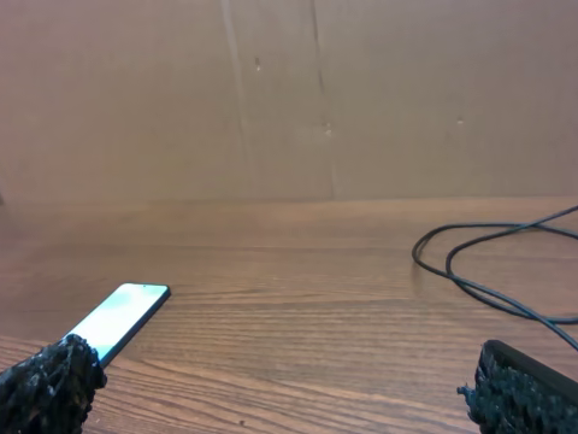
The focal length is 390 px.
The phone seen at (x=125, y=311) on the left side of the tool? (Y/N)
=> Y
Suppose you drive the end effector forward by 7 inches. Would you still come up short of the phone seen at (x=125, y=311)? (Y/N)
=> Y
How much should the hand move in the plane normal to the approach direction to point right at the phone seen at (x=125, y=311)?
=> 7.4 inches left; 8.3 inches down
